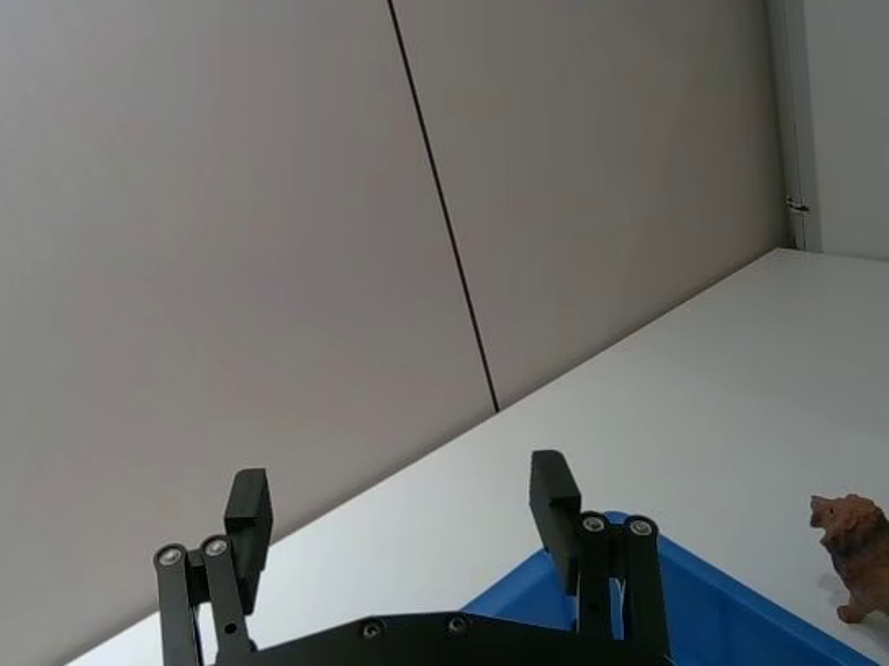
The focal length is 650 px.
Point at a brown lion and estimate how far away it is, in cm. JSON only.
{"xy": [850, 519], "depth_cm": 31.7}
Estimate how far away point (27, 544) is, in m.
0.451
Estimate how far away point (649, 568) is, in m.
0.144
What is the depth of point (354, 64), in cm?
50.2
